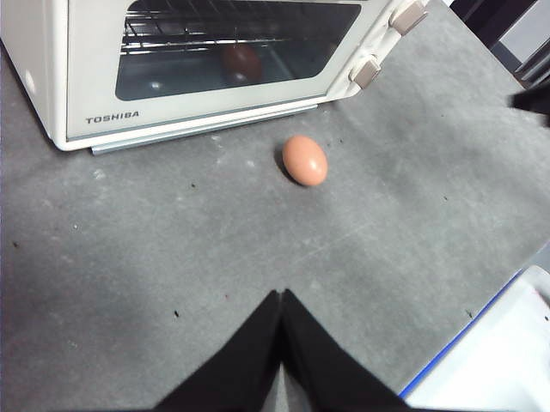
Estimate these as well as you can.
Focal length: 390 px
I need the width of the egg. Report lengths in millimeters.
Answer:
49 mm
